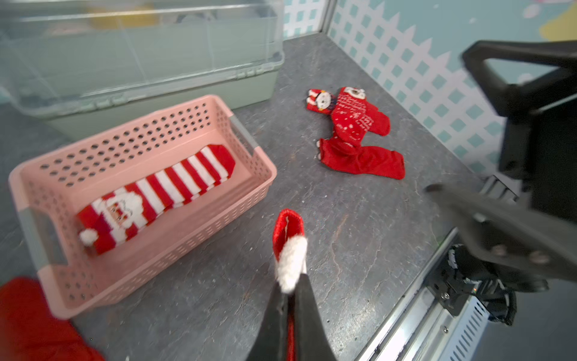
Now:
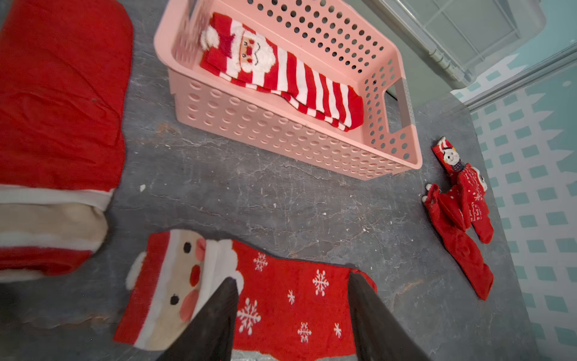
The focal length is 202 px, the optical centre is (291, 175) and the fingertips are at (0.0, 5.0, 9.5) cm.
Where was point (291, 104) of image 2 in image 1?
[176, 207]
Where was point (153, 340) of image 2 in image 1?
out of view
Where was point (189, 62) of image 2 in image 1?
[88, 267]
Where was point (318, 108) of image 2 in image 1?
[195, 192]
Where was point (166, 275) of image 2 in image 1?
out of view
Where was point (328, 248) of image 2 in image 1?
[267, 266]
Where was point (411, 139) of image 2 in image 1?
[261, 159]
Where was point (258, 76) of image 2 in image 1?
[139, 220]
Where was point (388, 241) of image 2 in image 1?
[307, 216]
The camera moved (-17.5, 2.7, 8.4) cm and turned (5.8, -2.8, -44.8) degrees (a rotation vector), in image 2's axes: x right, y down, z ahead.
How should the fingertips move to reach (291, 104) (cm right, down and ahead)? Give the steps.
Match in image 1: (176, 207)
Lens distortion: small
Corrected for the turn = (176, 207) rotated by (-5.8, 2.8, 44.8) degrees = (191, 140)
Shift in x = 191 - 291 = -100 px
Pixels from centre = 191 - 291 = -100 px
Depth = (focal length * move right - pixels from centre * move ahead) / shift = (202 * (-17.5) - (-100) * 8.4) / (-100) = (-3535 - (-840)) / (-100) = -2695 / (-100) = 26.9 cm
Right of the camera ≈ 0.0 cm
Down from the camera ≈ -8.9 cm
From the fingertips = (right, down, depth) - fingertips = (0.0, -8.9, 26.9) - (0.0, 5.0, 9.5) = (0.0, -13.9, 17.4) cm
Between the fingers? no
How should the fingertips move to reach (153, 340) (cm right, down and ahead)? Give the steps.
Match in image 1: out of view, so can't triangulate
Depth by eye ≈ 14.0 cm
Right of the camera ≈ -9.6 cm
Down from the camera ≈ 10.7 cm
From the fingertips = (right, down, depth) - fingertips = (-9.6, 10.7, 14.0) - (0.0, 5.0, 9.5) = (-9.6, 5.7, 4.5) cm
Between the fingers? no
